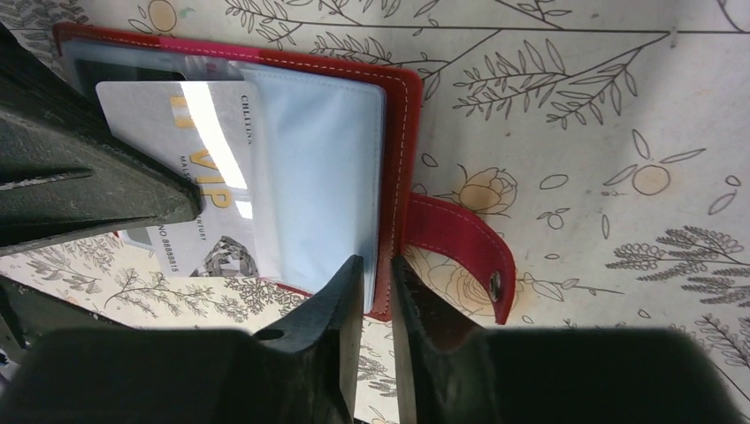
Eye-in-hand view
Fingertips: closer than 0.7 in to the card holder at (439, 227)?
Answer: No
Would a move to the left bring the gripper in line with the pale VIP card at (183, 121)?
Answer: Yes
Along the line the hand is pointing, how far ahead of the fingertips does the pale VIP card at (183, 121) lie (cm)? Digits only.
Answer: 3
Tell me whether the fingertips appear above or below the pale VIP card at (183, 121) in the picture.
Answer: Below
